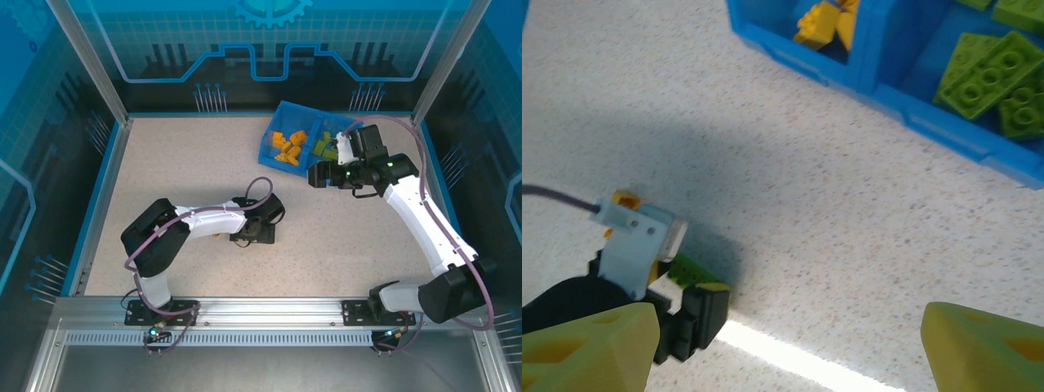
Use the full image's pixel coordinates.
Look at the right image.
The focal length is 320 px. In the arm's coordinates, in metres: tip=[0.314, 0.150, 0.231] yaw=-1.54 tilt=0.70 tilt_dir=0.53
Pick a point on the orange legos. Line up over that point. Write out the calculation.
Orange legos: at (828, 20)
Going straight down, the gripper lands at: (877, 268)
Gap right in the image ≈ -0.027 m
Gap up in the image ≈ 0.228 m
Image right, in the arm's axes = (cos(yaw), sin(yaw)) = (cos(-1.54), sin(-1.54)) = (0.031, -1.000)
Image up, in the arm's axes = (-sin(yaw), cos(yaw)) = (1.000, 0.031)
Move = gap right × image right + gap up × image up = -0.027 × (0.031, -1.000) + 0.228 × (1.000, 0.031) = (0.227, 0.034) m
New position = tip + move = (0.314, 0.150) + (0.227, 0.034) = (0.541, 0.184) m
Distance to move = √(0.227² + 0.034²) = 0.230 m
Lined up already (within 0.02 m)? 0.230 ≥ 0.02, so no
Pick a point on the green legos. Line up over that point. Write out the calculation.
Green legos: at (990, 74)
Going straight down, the gripper lands at: (877, 268)
Gap right in the image ≈ 0.096 m
Gap up in the image ≈ 0.147 m
Image right, in the arm's axes = (cos(yaw), sin(yaw)) = (cos(-1.54), sin(-1.54)) = (0.031, -1.000)
Image up, in the arm's axes = (-sin(yaw), cos(yaw)) = (1.000, 0.031)
Move = gap right × image right + gap up × image up = 0.096 × (0.031, -1.000) + 0.147 × (1.000, 0.031) = (0.150, -0.091) m
New position = tip + move = (0.314, 0.150) + (0.150, -0.091) = (0.464, 0.059) m
Distance to move = √(0.150² + (-0.091)²) = 0.175 m
Lined up already (within 0.02 m)? 0.175 ≥ 0.02, so no
